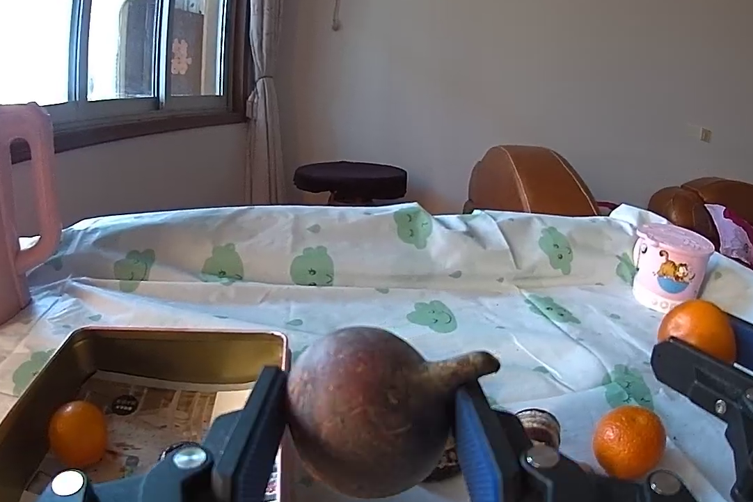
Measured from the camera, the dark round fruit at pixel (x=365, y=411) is 9.4 centimetres away.
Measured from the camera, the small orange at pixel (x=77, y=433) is 17.2 centimetres away.
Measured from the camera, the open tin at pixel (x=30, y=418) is 16.7 centimetres away.
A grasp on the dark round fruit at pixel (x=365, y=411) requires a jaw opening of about 4.3 centimetres.
